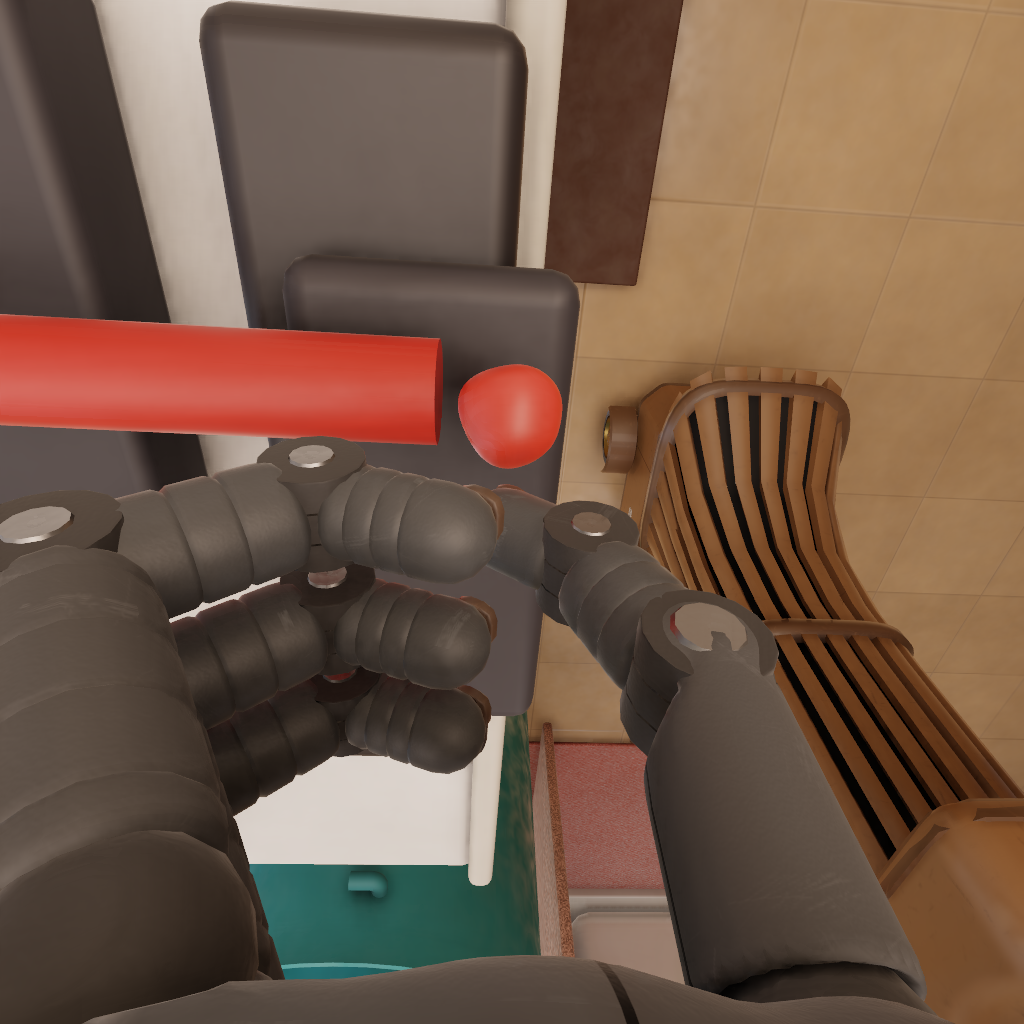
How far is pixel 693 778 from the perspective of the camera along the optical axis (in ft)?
0.237

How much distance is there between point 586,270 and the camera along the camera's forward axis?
1.120 metres

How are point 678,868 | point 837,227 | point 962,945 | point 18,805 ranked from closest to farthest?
point 18,805
point 678,868
point 962,945
point 837,227

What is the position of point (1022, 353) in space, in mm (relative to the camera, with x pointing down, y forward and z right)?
(-339, 1246, 1092)

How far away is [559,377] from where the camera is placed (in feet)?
0.614

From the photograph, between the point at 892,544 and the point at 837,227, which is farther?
the point at 892,544

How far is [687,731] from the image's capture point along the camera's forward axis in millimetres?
77

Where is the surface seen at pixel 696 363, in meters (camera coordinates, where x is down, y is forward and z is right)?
(-0.316, 1.240, 0.393)

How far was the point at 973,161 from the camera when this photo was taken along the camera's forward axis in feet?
3.461

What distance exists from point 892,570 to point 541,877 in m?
1.316

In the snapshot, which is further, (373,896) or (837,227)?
(837,227)

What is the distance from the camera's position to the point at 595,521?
11.8 cm

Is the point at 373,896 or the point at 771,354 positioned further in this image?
the point at 771,354

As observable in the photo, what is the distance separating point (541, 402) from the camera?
0.145m

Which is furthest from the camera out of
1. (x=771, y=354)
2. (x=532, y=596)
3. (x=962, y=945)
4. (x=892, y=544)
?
(x=892, y=544)

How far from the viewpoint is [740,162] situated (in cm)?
104.7

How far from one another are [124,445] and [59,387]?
8.7 cm

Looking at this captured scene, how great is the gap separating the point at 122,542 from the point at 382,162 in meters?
0.147

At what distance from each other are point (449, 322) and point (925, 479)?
62.81 inches

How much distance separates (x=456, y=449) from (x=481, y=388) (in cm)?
5.5

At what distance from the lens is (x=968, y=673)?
177.1 centimetres

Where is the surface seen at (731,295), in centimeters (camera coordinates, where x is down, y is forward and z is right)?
(-43.4, 116.8, 44.0)

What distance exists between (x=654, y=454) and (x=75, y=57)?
99.0cm
